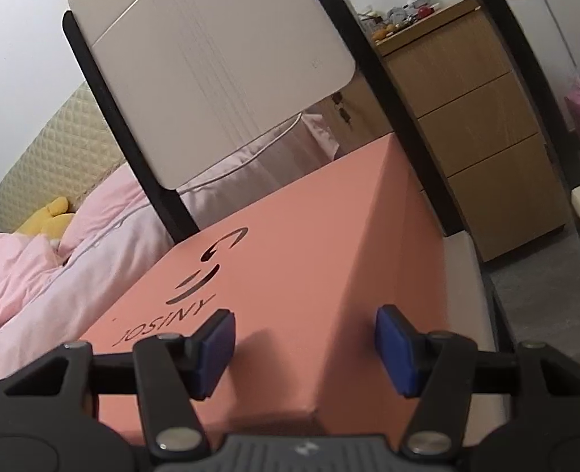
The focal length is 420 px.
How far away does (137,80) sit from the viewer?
473 millimetres

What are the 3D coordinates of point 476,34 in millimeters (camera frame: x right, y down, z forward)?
(358, -385, 693)

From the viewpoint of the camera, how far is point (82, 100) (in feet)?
4.39

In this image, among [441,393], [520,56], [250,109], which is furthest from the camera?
[250,109]

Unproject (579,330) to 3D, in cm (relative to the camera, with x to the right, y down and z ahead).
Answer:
(53.1, 18.1, 63.7)

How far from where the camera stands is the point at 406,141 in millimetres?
384

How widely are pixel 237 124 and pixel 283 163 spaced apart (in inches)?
17.54

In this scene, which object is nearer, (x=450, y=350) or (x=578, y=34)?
(x=450, y=350)

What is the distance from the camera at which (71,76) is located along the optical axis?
1413 mm

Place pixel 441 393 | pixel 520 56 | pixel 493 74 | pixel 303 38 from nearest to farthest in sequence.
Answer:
pixel 441 393, pixel 520 56, pixel 303 38, pixel 493 74

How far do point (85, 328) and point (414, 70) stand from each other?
717 mm

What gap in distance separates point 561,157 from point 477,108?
48.1 centimetres

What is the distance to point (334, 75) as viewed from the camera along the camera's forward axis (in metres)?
0.39

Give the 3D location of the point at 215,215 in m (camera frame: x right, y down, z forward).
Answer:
(-0.115, -0.031, 0.646)

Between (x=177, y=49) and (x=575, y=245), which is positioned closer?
(x=177, y=49)

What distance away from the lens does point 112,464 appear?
5.0cm

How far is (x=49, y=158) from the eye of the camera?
4.902 feet

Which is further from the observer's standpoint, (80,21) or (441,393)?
(80,21)

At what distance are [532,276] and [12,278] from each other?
112.2cm

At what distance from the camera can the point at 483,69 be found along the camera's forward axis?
2.365ft

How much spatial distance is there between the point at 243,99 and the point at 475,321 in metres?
0.32

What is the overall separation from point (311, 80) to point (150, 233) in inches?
11.63

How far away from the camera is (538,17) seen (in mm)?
966
